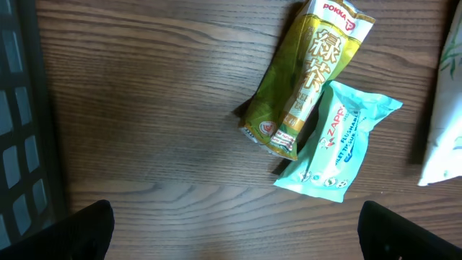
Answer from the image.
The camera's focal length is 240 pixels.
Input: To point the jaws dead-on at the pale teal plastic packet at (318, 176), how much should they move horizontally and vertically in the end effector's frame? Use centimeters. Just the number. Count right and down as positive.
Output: (8.7, 7.1)
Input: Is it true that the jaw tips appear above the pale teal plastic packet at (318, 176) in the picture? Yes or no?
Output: no
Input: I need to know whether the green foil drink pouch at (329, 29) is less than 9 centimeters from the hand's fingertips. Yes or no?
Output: no
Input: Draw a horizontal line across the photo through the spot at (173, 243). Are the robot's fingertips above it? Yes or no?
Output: yes
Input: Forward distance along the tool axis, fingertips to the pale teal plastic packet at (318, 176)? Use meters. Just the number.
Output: 0.118
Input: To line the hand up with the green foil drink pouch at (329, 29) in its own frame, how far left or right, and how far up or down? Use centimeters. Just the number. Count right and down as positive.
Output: (7.3, -6.4)
